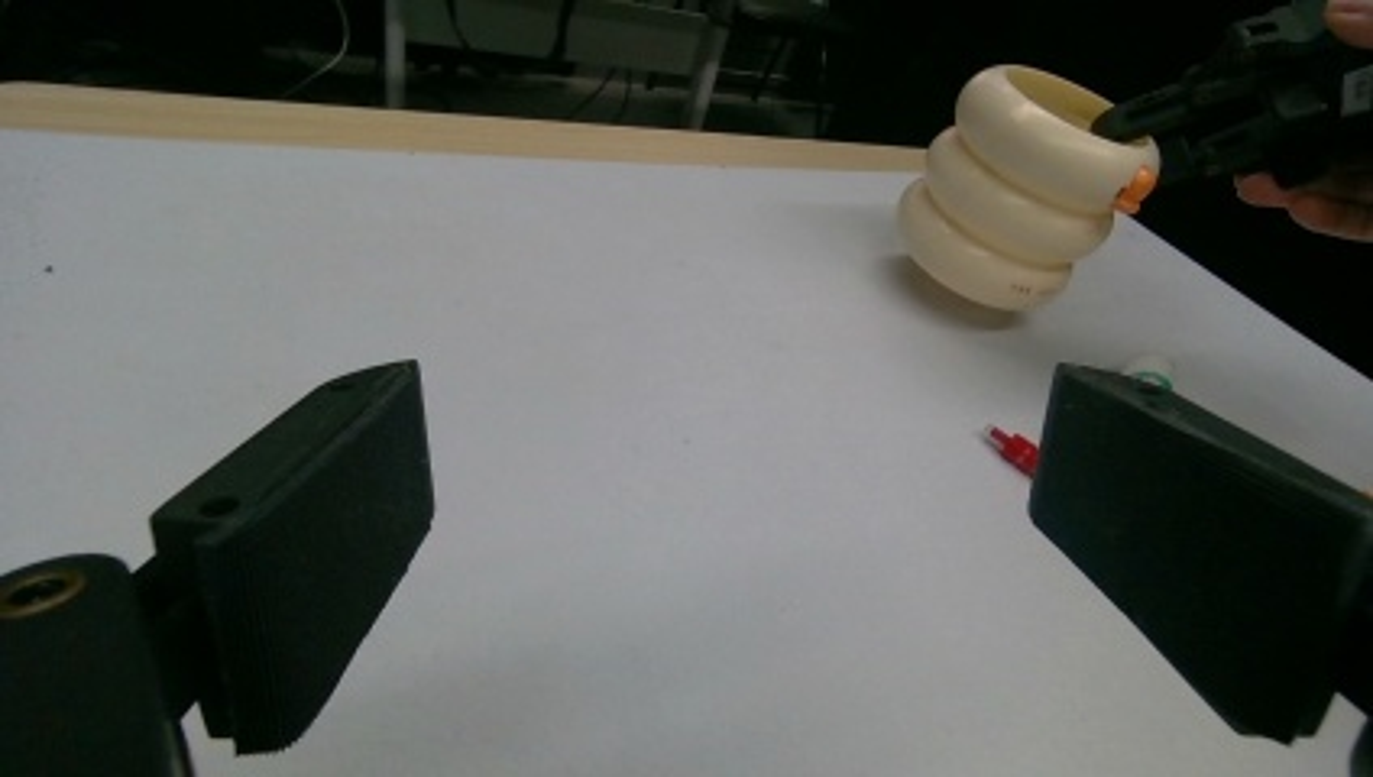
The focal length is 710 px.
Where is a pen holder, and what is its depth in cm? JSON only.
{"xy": [1021, 189], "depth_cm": 36.6}
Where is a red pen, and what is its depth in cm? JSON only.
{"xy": [1011, 445], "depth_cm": 31.8}
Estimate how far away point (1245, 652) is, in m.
0.072
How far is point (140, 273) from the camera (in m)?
0.265
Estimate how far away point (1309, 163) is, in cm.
33.2
